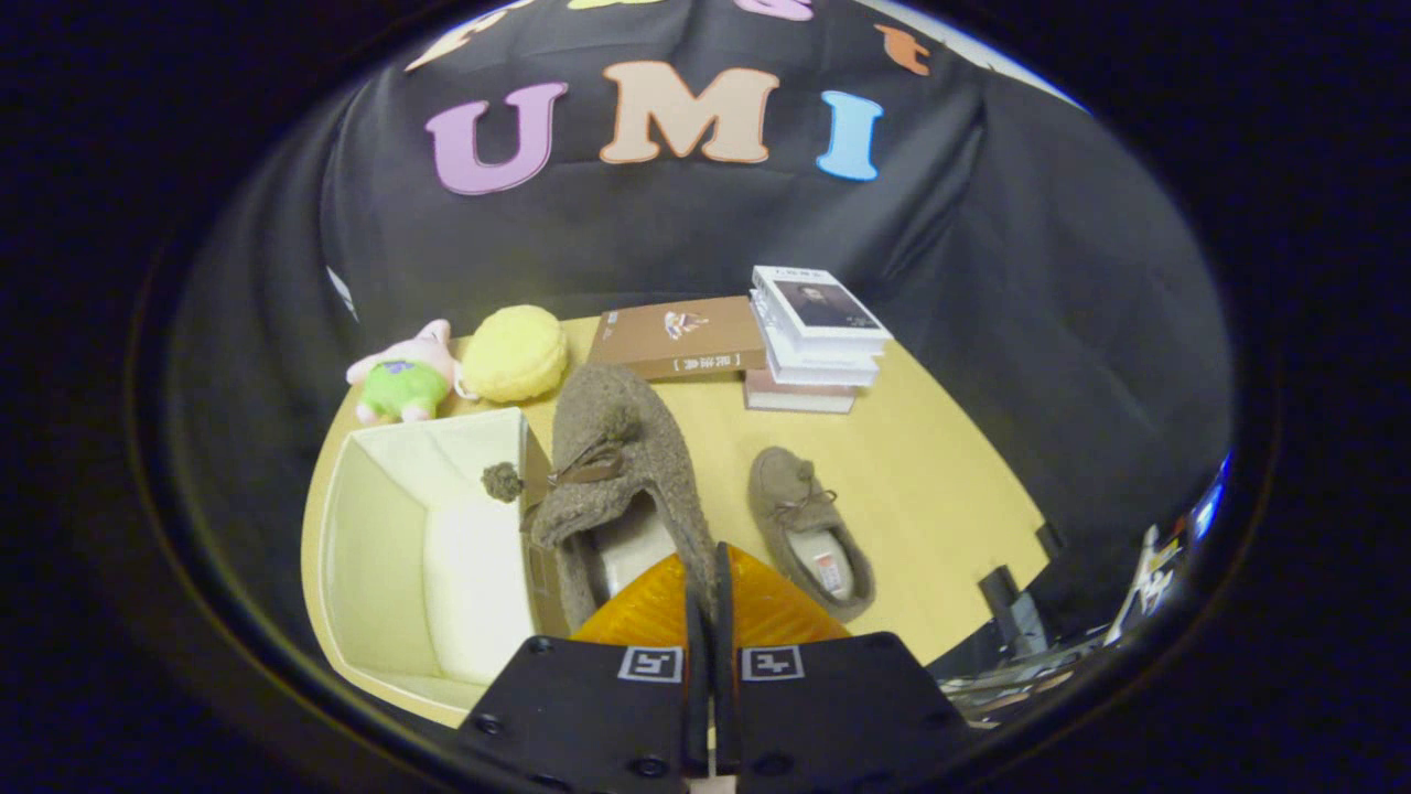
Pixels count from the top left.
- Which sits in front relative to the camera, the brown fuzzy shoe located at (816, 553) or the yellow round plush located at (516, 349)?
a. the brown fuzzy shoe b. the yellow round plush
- a
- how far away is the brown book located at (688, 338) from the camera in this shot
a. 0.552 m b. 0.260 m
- a
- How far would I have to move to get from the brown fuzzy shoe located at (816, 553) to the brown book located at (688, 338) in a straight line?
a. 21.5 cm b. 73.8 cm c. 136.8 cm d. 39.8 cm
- d
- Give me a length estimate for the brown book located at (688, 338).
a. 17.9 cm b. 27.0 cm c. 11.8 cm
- b
